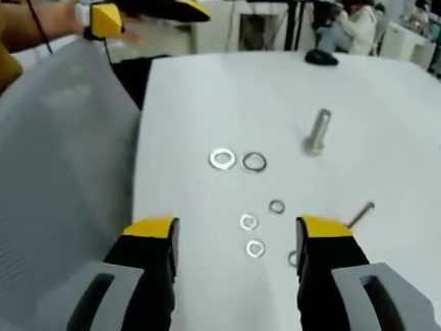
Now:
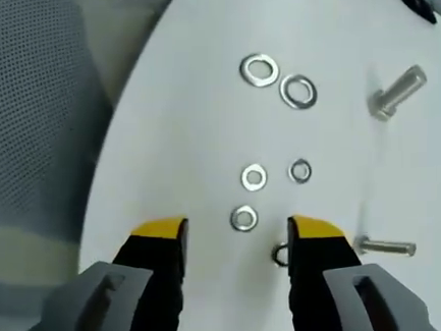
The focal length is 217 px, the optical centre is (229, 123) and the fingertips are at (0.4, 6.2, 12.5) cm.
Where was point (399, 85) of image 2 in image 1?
[317, 126]
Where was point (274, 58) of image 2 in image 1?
[229, 148]
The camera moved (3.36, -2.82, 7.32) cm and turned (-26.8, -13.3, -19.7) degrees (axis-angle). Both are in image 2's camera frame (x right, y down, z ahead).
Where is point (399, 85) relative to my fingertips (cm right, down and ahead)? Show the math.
Match in image 1: (317, 126)
Lens distortion: too large to triangulate
Depth ≈ 14.0 cm
Right of the camera ≈ 14.4 cm
Down from the camera ≈ -3.3 cm
From the fingertips = (right, down, depth) − fingertips = (14.4, -3.3, 14.0) − (0.4, 6.2, 12.5) = (14.0, -9.5, 1.5) cm
Between the fingers? no
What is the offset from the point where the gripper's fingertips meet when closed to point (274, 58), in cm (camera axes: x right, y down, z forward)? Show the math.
Match in image 1: (229, 148)
Lens distortion: too large to triangulate
Depth ≈ 19.3 cm
Right of the camera ≈ 4.2 cm
Down from the camera ≈ -6.1 cm
From the fingertips = (right, down, depth) − fingertips = (4.2, -6.1, 19.3) − (0.4, 6.2, 12.5) = (3.8, -12.3, 6.8) cm
Between the fingers? no
